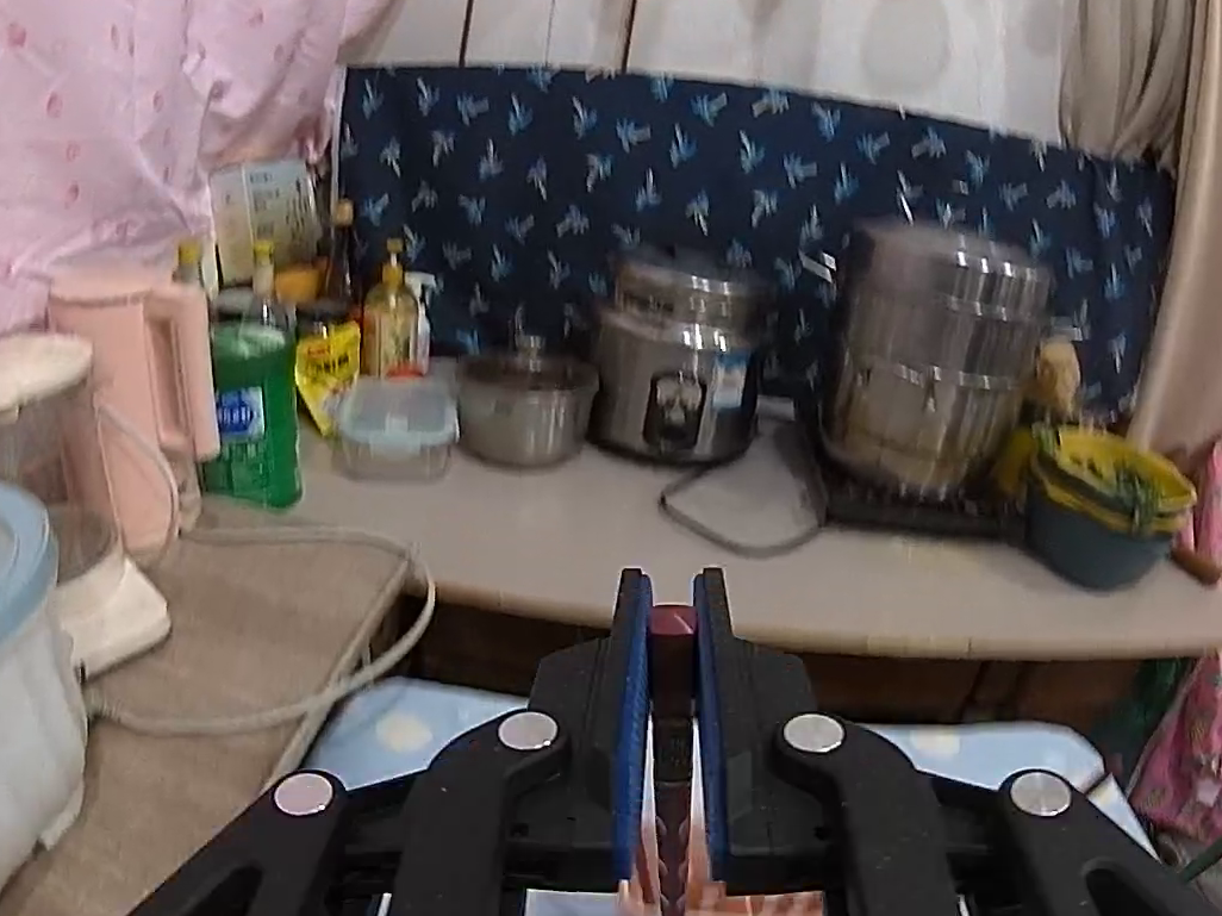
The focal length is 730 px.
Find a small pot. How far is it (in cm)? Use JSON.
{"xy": [521, 402], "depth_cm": 88.6}
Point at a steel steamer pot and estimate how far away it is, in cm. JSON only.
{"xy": [937, 316], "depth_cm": 80.5}
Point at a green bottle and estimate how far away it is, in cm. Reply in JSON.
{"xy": [255, 391], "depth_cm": 65.1}
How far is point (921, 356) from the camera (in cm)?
82.3
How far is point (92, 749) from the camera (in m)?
0.34
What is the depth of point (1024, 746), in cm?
57.0
